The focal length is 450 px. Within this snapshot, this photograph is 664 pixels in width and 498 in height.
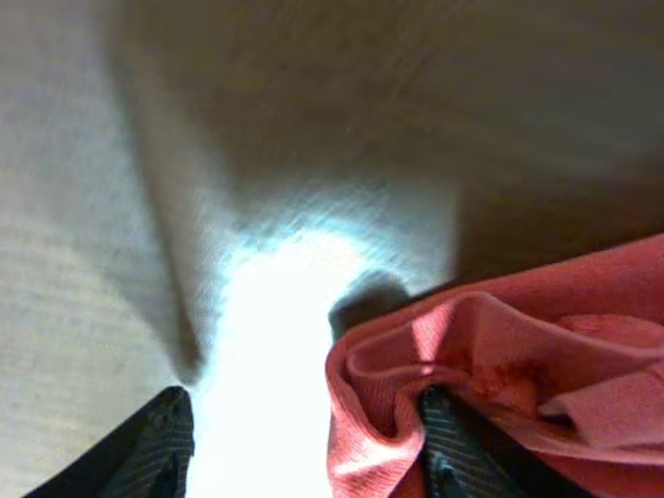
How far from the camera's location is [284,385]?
0.099 m

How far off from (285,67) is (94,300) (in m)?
0.059

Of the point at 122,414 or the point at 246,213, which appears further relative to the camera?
the point at 122,414

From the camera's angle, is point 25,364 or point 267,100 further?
point 25,364

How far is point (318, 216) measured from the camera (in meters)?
0.076

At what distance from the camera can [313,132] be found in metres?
0.068

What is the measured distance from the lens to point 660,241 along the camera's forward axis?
76mm

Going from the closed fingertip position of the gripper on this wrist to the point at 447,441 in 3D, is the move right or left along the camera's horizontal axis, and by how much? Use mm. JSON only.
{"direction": "right", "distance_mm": 26}

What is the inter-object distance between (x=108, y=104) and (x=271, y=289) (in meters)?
0.041

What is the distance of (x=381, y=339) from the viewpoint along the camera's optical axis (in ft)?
0.277

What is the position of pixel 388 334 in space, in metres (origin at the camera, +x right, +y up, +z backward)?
(0.010, -0.016, -0.084)

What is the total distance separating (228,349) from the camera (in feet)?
0.305

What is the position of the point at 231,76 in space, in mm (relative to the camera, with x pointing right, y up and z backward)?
(-14, 24, -63)

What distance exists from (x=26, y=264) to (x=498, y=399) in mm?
92

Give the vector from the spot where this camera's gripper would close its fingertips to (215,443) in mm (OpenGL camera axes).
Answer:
(-23, -15, -17)

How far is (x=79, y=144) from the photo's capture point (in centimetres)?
6.8

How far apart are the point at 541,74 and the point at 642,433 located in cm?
6.0

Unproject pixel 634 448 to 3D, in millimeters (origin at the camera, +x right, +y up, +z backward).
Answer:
(52, -34, -80)

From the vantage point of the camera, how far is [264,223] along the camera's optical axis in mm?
76

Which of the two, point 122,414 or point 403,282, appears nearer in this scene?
point 403,282

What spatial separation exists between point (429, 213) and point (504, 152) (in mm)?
15

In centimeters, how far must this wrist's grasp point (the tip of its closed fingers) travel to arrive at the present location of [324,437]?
2.0

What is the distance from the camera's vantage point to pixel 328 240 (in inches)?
3.08

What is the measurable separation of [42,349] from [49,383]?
0.46 inches
